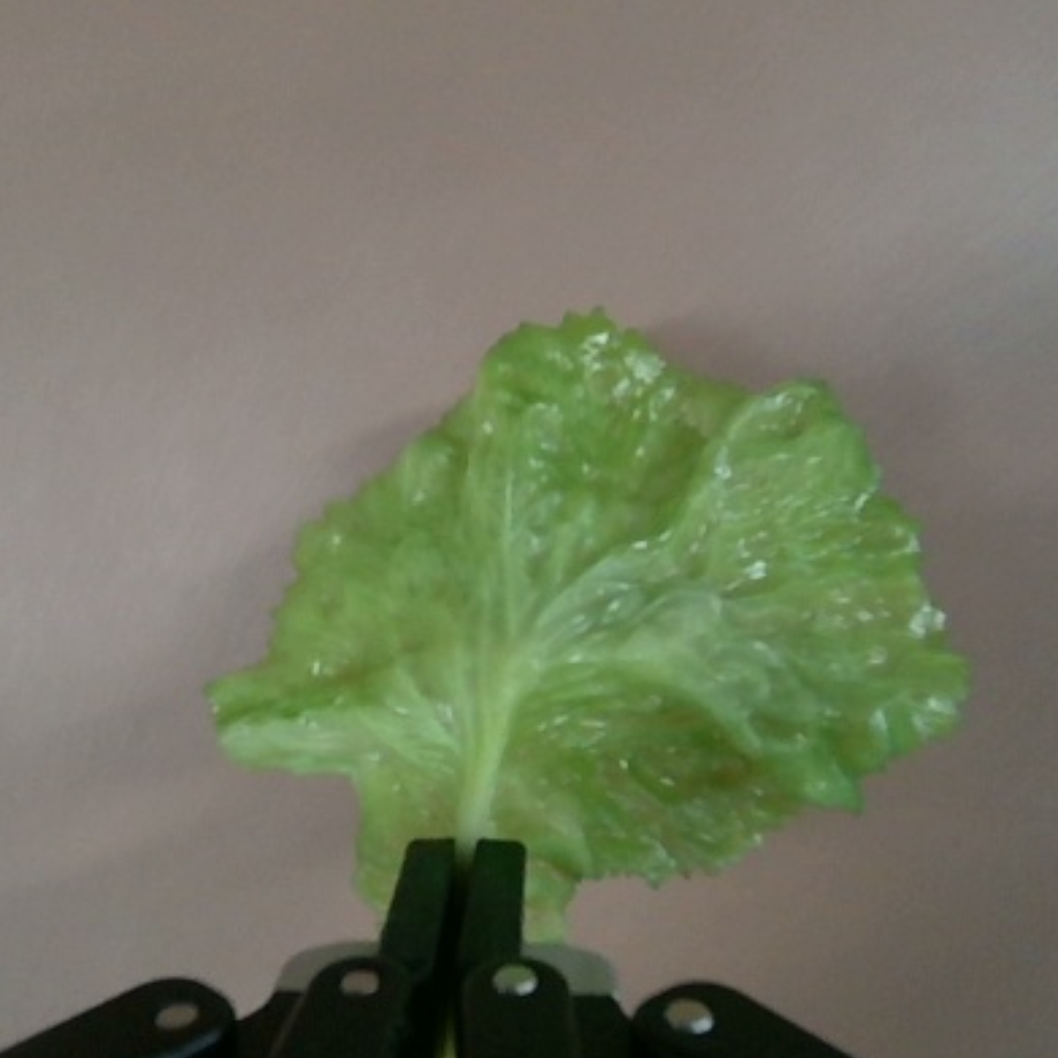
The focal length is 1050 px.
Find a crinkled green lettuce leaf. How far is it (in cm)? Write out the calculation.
Position in the image: (618, 626)
Edges: (358, 880), (846, 420)
Size in the image = sqrt((846 - 358)^2 + (880 - 420)^2) = 671 px
Actual size ≈ 11.4 cm
Depth = focal length * actual size / size in the image = 1050 * 11.4 / 671 = 17.8 cm
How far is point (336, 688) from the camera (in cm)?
17.4
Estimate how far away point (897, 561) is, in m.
0.173
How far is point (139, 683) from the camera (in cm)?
27.7
